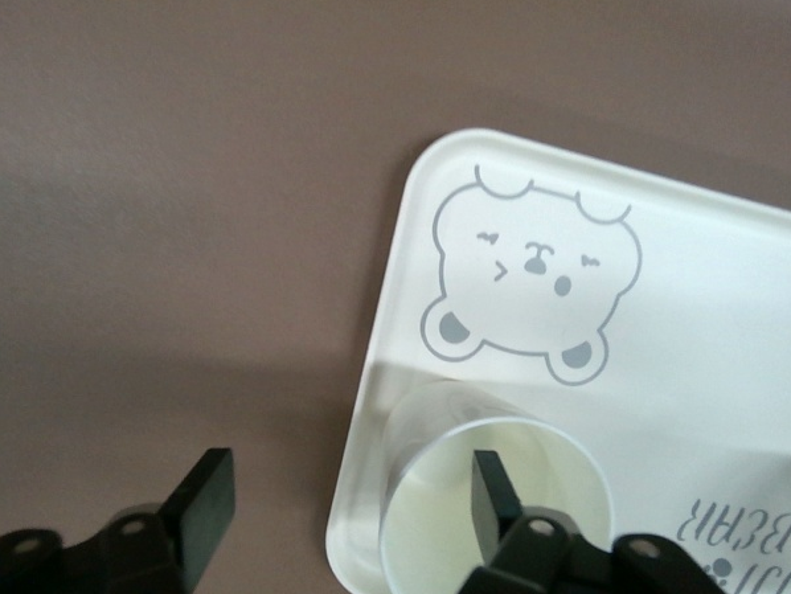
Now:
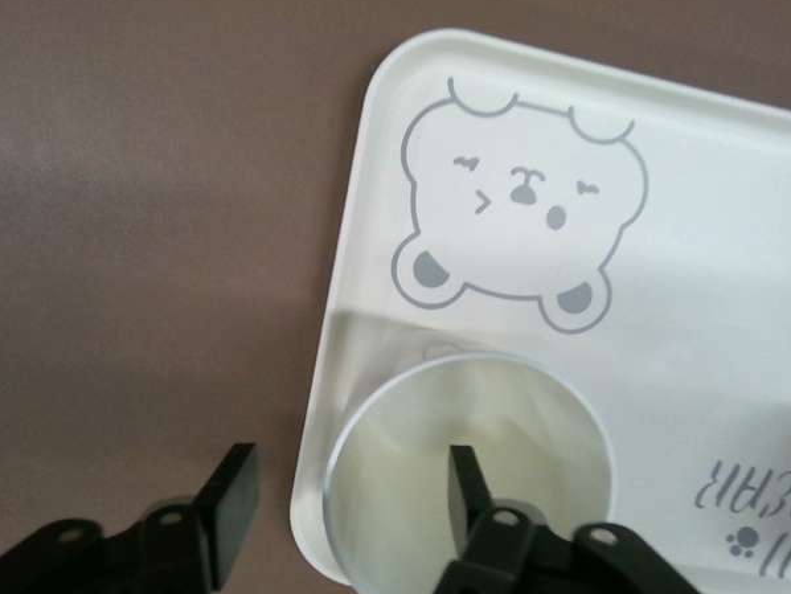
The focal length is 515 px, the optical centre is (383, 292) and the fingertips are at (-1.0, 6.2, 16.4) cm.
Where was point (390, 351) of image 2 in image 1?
[418, 398]
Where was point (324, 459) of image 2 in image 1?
[356, 491]
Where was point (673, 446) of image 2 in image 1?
[659, 485]
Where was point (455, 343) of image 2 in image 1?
[474, 392]
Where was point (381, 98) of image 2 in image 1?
[420, 182]
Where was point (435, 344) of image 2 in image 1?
[457, 394]
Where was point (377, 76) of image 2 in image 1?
[418, 164]
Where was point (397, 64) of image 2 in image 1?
[435, 154]
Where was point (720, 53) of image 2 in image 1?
[703, 151]
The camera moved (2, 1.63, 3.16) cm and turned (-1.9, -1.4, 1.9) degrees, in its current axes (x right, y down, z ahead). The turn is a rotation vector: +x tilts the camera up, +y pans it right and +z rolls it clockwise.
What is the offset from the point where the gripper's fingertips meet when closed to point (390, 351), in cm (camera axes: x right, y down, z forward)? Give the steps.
In image 1: (418, 398)
Lens distortion: small
With the camera's turn undone = (418, 398) rotated by (1.9, 1.4, -1.9) degrees = (434, 379)
Shift in x = 434 - 390 = 44 px
Pixels from centre = 434 - 383 = 51 px
Depth = (focal length × move right - pixels from centre × move ahead) / shift = (515 × 2 - 51 × 3.16) / 44 = (1030 - 161.16) / 44 = 868.84 / 44 = 19.7 cm
Right of the camera = (x - centre x) × depth / focal length = (390 - 383) × 19.7 / 515 = 0.3 cm
Down from the camera = (y - centre y) × depth / focal length = (351 - 292) × 19.7 / 515 = 2.3 cm
From the fingertips = (right, down, depth) - fingertips = (0.3, 2.3, 19.7) - (-1.0, 6.2, 16.4) = (1.3, -3.9, 3.3) cm
Would closing now pinch that exact spot? no
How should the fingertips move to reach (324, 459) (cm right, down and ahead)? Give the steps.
In image 1: (356, 491)
Lens distortion: small
With the camera's turn undone = (356, 491) rotated by (1.9, 1.4, -1.9) degrees = (375, 472)
Shift in x = 375 - 324 = 51 px
Pixels from centre = 375 - 383 = -8 px
Depth = (focal length × move right - pixels from centre × move ahead) / shift = (515 × 2 - (-8) × 3.16) / 51 = (1030 - (-25.28)) / 51 = 1055.28 / 51 = 20.7 cm
Right of the camera = (x - centre x) × depth / focal length = (324 - 383) × 20.7 / 515 = -2.4 cm
Down from the camera = (y - centre y) × depth / focal length = (459 - 292) × 20.7 / 515 = 6.7 cm
From the fingertips = (right, down, depth) - fingertips = (-2.4, 6.7, 20.7) - (-1.0, 6.2, 16.4) = (-1.4, 0.5, 4.3) cm
Would closing now pinch that exact spot? no
